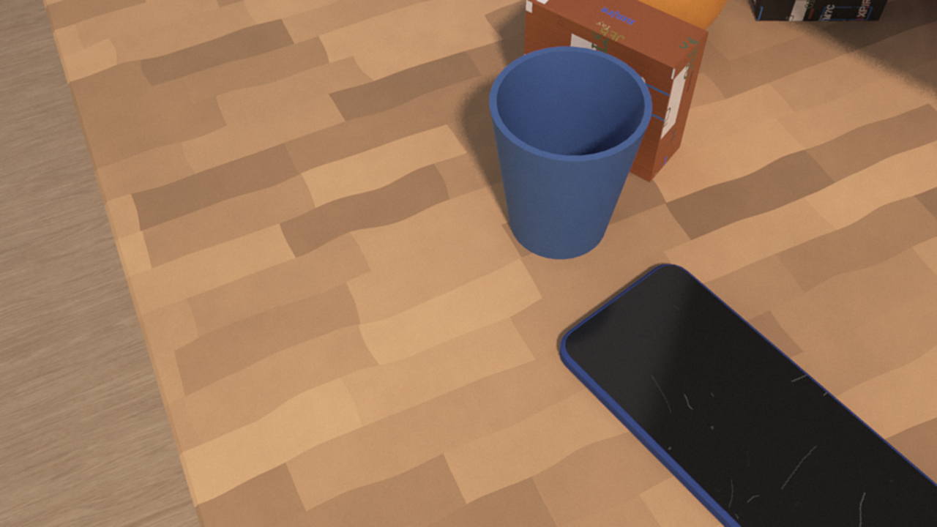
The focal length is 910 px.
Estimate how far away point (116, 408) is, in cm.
141.2
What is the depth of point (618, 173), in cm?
37.7
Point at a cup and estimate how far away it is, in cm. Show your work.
Location: (566, 122)
Endpoints: (516, 239), (591, 50)
Apparent size = √((591 − 516)² + (239 − 50)²) = 203 px
Physical size ≈ 9.3 cm
Distance = focal length × physical size / apparent size = 910 × 9.3 / 203 = 41.7 cm
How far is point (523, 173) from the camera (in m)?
0.377
